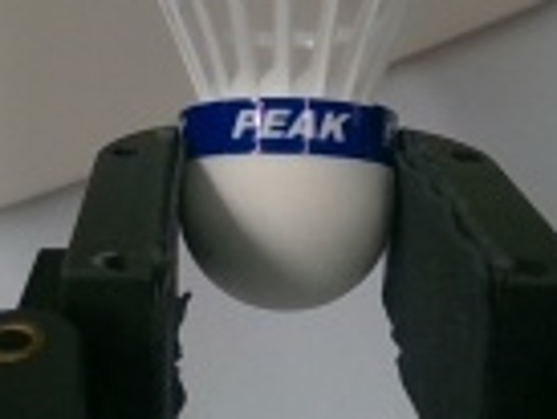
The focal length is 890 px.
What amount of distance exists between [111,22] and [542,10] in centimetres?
14.3

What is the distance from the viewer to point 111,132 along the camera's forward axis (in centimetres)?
24.9

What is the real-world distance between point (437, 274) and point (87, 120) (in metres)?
0.169

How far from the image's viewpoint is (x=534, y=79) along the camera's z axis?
270 millimetres

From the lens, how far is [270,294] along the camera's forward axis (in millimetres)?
99

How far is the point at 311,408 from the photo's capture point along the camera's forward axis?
233mm

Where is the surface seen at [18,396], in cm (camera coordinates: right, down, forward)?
(-1.9, 1.3, 6.3)

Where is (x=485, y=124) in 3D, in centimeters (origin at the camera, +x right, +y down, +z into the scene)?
(6.0, -2.6, 26.6)

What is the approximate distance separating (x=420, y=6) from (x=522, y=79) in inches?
1.64

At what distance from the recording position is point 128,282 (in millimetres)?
73

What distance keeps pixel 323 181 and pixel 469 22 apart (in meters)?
0.189

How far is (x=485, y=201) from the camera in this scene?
88 millimetres

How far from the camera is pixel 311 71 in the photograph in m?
0.094

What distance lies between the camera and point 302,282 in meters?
0.097

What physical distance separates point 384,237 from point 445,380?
0.066 ft

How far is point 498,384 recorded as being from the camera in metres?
0.077

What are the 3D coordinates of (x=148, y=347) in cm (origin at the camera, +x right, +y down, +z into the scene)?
(-1.1, 1.1, 7.4)

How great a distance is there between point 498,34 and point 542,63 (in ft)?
0.057
